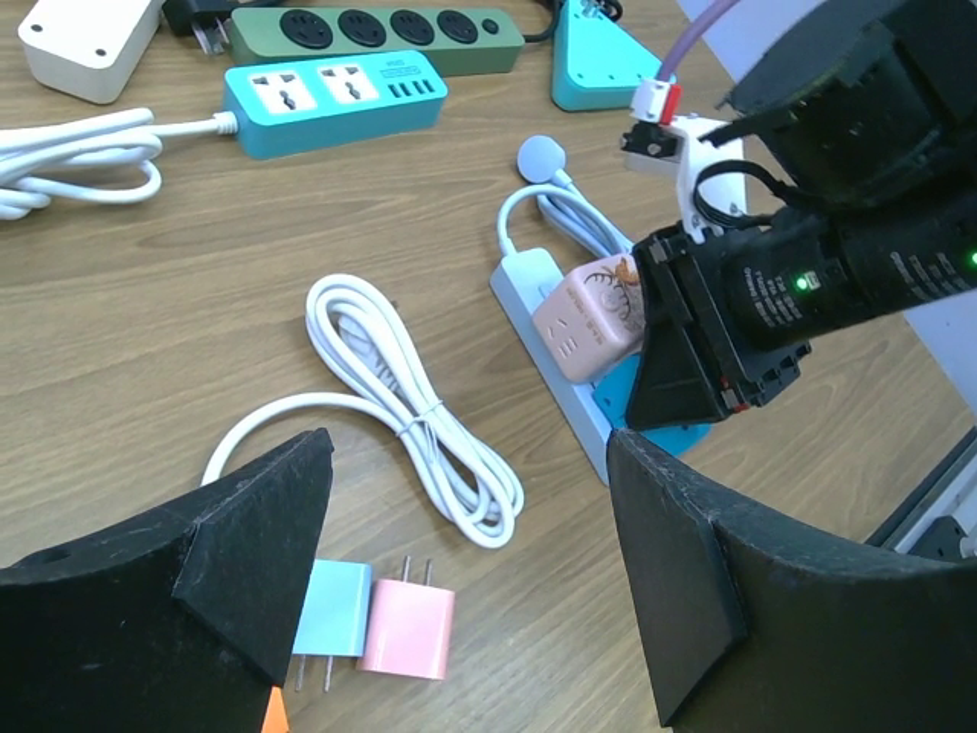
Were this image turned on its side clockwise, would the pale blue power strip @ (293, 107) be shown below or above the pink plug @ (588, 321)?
Above
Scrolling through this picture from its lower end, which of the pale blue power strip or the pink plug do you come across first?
The pink plug
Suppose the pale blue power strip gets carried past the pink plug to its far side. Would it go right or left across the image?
Right
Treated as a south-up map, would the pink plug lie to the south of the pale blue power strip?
No
